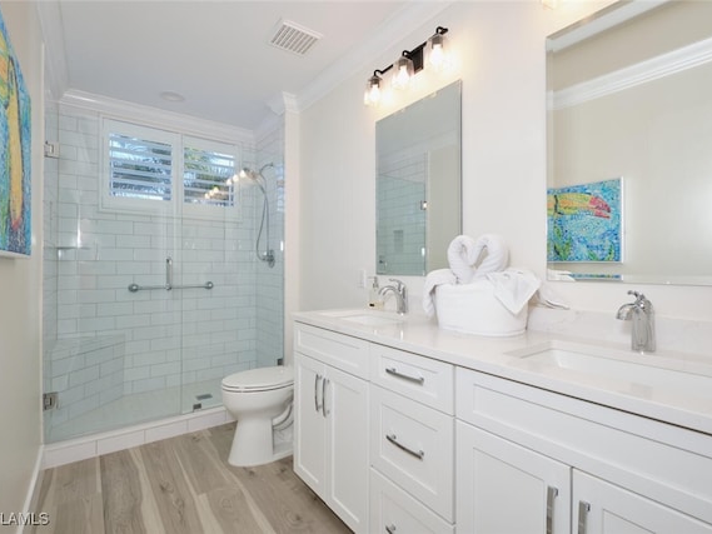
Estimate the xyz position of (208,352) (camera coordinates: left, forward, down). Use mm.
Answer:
(1283, 3203, 742)

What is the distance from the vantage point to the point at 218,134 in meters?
3.32

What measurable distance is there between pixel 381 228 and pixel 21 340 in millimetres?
1721

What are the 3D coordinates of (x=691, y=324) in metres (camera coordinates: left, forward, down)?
(-0.93, 0.99, 0.16)

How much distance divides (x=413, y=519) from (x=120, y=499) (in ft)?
4.91

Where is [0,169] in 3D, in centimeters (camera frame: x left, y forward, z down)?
(97, 102, -27)

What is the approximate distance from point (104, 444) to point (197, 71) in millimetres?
2421

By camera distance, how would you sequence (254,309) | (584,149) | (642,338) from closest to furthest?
(642,338) < (584,149) < (254,309)

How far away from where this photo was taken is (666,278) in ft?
3.44

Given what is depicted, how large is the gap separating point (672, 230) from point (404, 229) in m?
1.13

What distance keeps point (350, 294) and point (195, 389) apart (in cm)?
160

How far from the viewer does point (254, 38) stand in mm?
2065

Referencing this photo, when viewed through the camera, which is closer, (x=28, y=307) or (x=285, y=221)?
(x=28, y=307)

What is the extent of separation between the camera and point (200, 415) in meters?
2.59

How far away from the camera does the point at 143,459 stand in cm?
218

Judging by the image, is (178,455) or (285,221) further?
(285,221)

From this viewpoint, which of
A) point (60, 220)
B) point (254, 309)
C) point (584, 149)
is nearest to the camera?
point (584, 149)

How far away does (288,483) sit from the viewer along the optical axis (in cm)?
189

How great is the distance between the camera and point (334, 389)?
1.53 meters

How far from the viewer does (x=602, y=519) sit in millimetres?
723

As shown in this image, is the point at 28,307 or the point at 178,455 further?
the point at 178,455

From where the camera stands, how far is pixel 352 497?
141 centimetres

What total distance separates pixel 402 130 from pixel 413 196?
375 millimetres
